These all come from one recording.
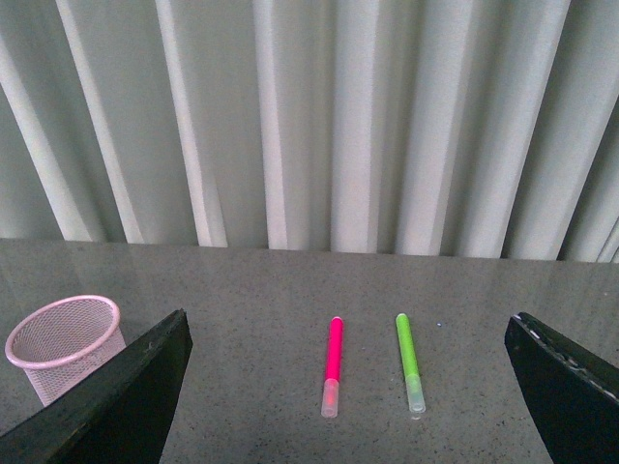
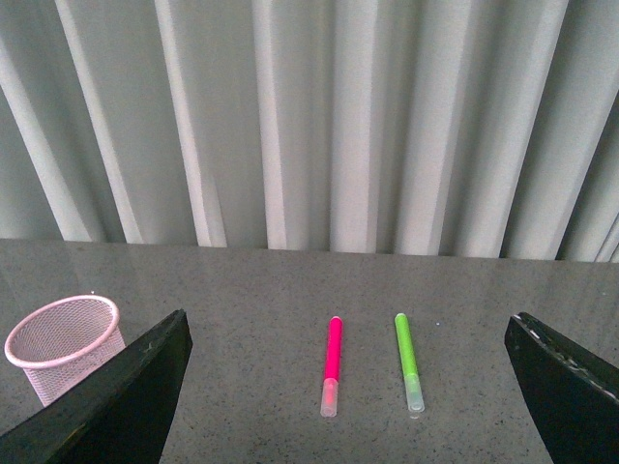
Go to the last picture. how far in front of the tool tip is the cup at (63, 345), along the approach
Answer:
19.6 cm
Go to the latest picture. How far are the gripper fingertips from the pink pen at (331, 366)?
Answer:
33.9 cm
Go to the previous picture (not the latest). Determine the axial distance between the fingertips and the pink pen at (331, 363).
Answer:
22.0 cm
